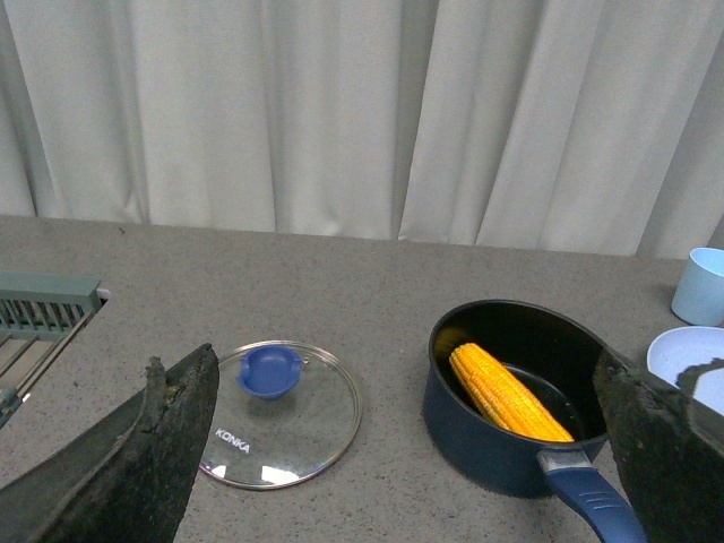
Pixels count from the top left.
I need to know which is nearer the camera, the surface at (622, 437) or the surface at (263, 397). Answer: In the depth comparison of the surface at (622, 437) and the surface at (263, 397), the closer one is the surface at (622, 437).
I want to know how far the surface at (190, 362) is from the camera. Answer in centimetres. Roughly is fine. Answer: The camera is separated from the surface at (190, 362) by 9 centimeters.
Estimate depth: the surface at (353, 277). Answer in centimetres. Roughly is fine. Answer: Along the camera's viewing axis, the surface at (353, 277) is 63 centimeters out.
